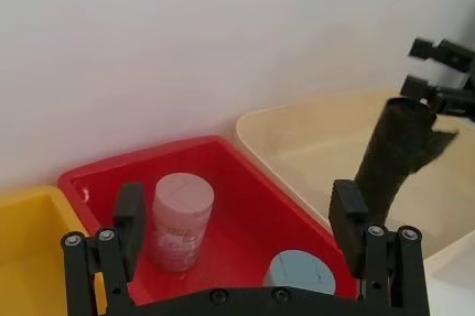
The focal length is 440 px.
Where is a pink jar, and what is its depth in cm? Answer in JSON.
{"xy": [184, 198], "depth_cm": 37.3}
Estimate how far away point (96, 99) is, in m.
0.358
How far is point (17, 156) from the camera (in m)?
0.340
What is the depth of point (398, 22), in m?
0.669
